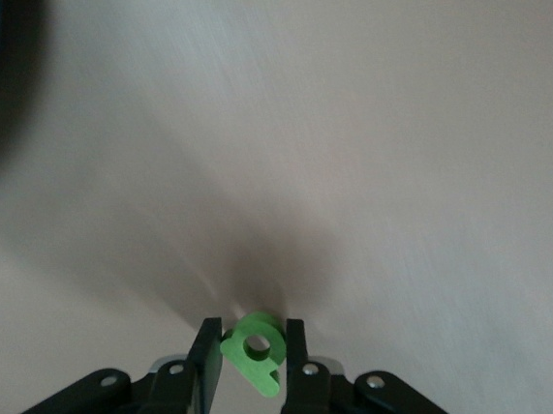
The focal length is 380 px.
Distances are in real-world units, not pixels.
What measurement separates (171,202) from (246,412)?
10.5cm

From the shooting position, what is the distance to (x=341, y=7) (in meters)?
0.149

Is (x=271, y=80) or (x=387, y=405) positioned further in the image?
(x=271, y=80)

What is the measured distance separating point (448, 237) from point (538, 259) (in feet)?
0.133

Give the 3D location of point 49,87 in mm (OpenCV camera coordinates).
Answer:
(-95, -50, 156)

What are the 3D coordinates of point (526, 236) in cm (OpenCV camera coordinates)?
(10.7, 1.3, 15.9)

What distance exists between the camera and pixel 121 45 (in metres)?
0.154

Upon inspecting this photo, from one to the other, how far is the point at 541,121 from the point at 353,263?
0.316 ft

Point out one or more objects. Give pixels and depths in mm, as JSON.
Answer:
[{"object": "bright green letter", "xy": [254, 351], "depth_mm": 160}]

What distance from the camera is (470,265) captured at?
162 mm

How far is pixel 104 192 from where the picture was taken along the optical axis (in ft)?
0.533

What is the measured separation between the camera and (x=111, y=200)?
0.163 m

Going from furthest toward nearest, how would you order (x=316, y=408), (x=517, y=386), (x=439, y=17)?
(x=517, y=386) > (x=439, y=17) > (x=316, y=408)

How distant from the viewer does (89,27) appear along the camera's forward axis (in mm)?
153

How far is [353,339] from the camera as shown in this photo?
0.168m

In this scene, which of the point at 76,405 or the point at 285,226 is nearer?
the point at 76,405

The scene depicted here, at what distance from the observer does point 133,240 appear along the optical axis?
165mm

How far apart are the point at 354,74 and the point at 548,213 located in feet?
0.331
